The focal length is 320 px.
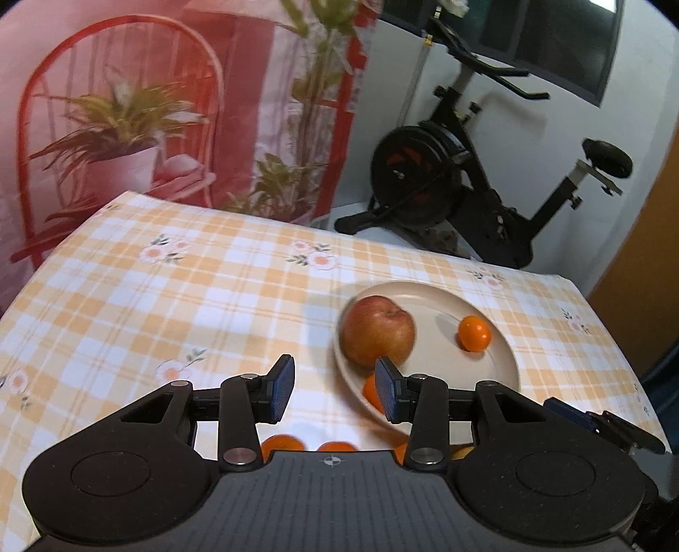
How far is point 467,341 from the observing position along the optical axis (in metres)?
0.313

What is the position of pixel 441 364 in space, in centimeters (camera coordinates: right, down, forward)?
(11.0, 7.8, 30.2)

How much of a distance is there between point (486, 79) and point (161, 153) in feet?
4.613

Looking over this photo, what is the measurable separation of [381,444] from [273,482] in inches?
8.10

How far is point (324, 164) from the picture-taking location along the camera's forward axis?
36.09 inches

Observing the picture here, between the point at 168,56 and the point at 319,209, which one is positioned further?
the point at 319,209

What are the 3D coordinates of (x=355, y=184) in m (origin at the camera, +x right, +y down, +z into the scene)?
(0.120, -0.533, 1.576)

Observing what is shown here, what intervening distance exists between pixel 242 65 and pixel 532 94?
3.825 ft

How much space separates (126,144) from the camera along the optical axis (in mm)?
421

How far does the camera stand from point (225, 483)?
0.165 feet

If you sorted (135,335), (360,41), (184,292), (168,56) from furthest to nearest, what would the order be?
(360,41) → (168,56) → (184,292) → (135,335)

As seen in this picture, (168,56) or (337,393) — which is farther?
(168,56)

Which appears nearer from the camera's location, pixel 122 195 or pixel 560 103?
pixel 122 195

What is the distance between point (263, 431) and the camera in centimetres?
22.2

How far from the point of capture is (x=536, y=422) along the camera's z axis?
0.208 ft

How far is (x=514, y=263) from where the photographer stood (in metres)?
1.126

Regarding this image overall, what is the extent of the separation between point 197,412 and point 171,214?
0.413m

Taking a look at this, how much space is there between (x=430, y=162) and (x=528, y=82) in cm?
63.6

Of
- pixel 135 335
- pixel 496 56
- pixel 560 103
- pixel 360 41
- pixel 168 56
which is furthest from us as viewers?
pixel 496 56

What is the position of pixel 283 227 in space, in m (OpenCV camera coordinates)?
(-0.071, -0.086, 0.450)

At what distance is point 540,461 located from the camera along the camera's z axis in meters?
0.050

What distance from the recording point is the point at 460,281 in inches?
17.09

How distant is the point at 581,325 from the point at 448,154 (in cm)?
93.5
